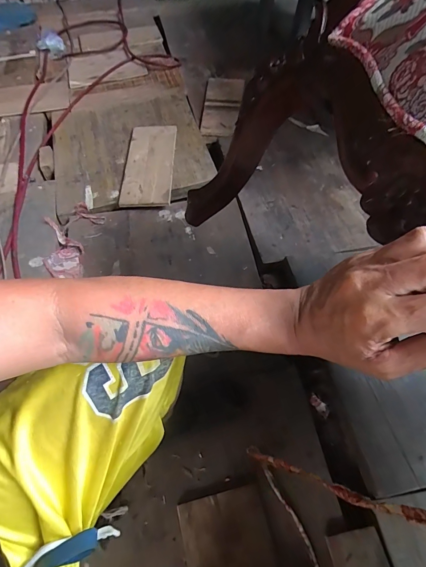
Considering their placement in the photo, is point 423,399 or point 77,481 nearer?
point 77,481

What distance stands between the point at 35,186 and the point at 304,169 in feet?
3.19

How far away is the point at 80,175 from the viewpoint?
1192mm

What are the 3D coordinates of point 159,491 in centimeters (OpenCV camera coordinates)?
(-11.4, 44.0, 66.8)

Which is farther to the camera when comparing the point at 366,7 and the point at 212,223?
the point at 212,223

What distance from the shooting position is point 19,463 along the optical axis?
312 mm

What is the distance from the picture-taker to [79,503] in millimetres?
330

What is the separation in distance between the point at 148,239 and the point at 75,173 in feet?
1.44

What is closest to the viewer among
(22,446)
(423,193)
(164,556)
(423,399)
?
(423,193)

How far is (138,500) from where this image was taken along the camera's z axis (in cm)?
66.3

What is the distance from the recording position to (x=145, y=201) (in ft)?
3.56

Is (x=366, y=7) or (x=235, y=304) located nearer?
(x=235, y=304)

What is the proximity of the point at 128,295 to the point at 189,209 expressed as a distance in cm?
37.0

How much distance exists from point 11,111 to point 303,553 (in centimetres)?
187.7

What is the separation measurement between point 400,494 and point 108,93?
175.0cm

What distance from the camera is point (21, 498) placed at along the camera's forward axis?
0.32 metres

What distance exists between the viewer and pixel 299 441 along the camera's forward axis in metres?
0.70

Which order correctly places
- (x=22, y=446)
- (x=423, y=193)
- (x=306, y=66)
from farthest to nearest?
(x=306, y=66) → (x=22, y=446) → (x=423, y=193)

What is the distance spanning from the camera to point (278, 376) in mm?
772

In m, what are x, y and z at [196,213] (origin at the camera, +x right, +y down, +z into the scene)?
(-0.031, -0.132, 0.619)

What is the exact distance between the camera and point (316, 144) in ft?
4.28

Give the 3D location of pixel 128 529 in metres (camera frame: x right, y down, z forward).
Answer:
(-0.172, 0.501, 0.638)

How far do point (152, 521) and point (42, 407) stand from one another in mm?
489
